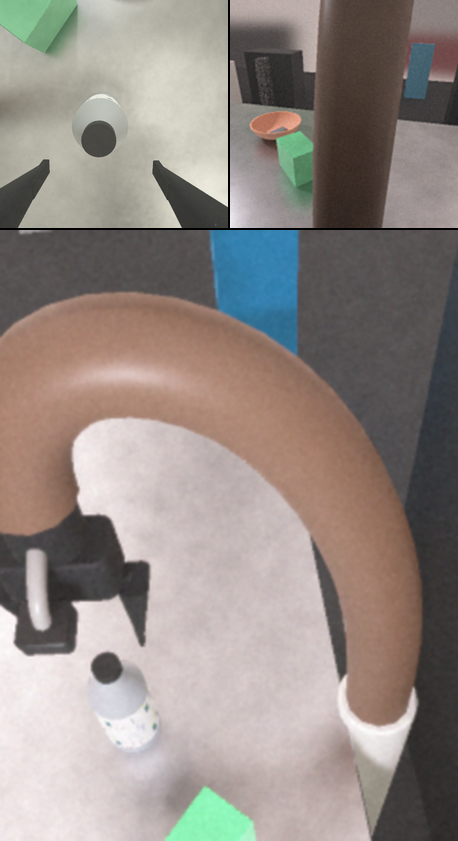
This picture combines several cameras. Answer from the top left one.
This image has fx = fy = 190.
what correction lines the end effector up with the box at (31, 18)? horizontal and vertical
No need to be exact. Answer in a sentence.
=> It needs 8 centimetres left and 14 centimetres up.
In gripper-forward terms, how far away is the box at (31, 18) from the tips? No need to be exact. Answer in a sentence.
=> I'd say 10 centimetres.
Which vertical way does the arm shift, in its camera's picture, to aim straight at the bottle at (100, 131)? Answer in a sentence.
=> It has to go up to point at the bottle at (100, 131).
